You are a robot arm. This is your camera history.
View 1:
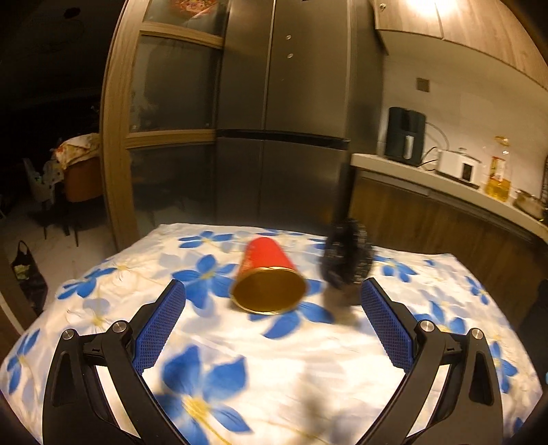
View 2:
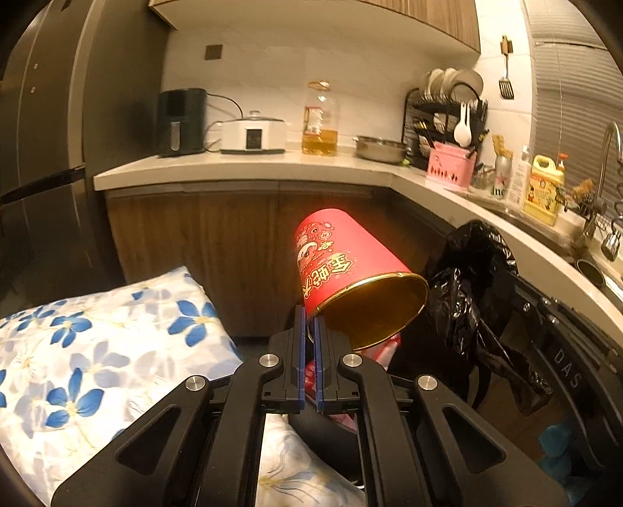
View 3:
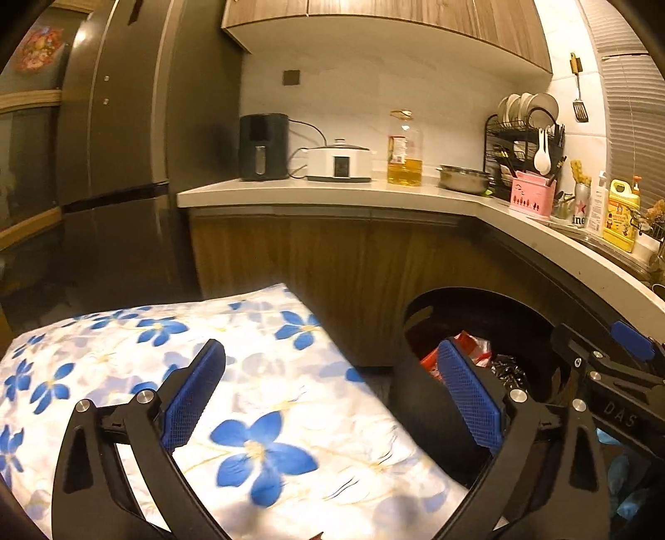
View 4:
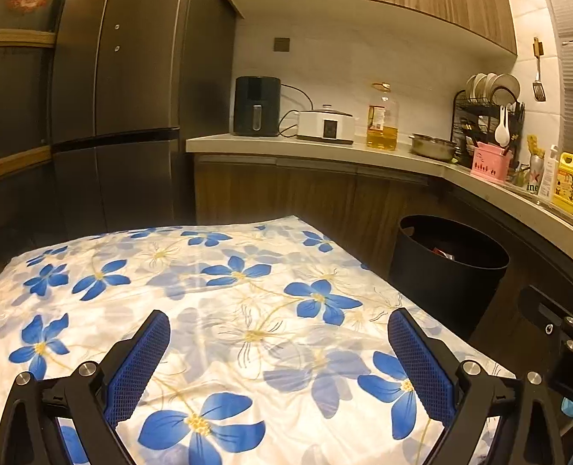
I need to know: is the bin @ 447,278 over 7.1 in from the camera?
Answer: yes
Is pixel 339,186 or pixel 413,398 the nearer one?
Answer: pixel 413,398
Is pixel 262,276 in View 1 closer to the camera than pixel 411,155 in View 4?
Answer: yes
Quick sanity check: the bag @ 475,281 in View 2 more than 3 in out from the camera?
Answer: yes
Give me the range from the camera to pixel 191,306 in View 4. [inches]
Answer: 11.7 in
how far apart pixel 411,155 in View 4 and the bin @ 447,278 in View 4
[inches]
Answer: 34.1 in
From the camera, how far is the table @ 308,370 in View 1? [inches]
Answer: 6.0 in
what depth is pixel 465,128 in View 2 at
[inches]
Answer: 28.1 in
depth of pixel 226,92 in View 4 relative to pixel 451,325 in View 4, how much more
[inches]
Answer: 35.5 in
